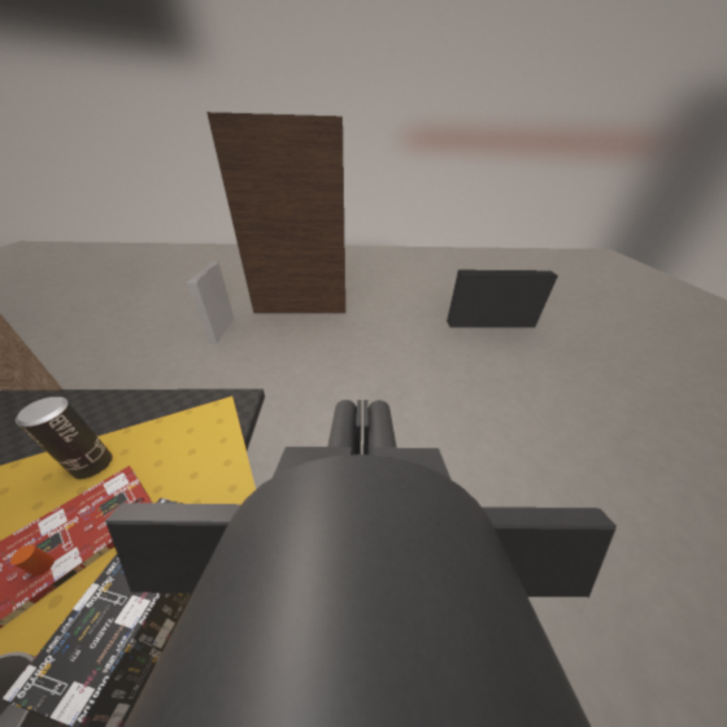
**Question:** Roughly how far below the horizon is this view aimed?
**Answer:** 38 degrees

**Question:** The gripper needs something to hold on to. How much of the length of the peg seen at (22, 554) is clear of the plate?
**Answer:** 3.7 centimetres

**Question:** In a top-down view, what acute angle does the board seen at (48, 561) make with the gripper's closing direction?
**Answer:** 50 degrees

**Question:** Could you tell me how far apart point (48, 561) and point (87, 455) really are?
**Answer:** 13.8 centimetres

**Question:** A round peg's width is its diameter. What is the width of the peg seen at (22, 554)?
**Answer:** 2.0 centimetres

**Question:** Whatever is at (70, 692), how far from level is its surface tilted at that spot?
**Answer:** 0 degrees

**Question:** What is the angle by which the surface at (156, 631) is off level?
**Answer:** 90 degrees

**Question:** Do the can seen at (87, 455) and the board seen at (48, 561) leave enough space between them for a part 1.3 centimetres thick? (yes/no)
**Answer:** yes

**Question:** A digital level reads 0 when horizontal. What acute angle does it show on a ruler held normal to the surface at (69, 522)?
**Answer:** 90 degrees

